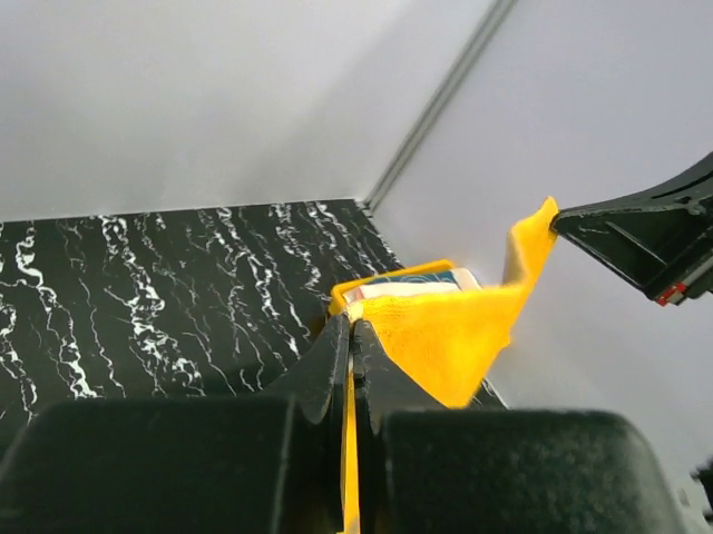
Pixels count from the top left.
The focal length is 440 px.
For this image, determine the depth of the spot at <559, 359>. Measure in centimetres. No need to be exact. Don't use digits.
ninety centimetres
For this image, determine the depth of the spot at <179, 373>. Measure in centimetres. No need to be exact. Don't use digits.
sixty-five centimetres
For this image, determine the depth of the spot at <304, 347>. Measure in centimetres. No need to be exact. Don't use digits.
seventy-eight centimetres
For this image, determine the depth of the spot at <70, 368>. Measure in centimetres. No need to be exact. Don't use digits.
fifty-eight centimetres
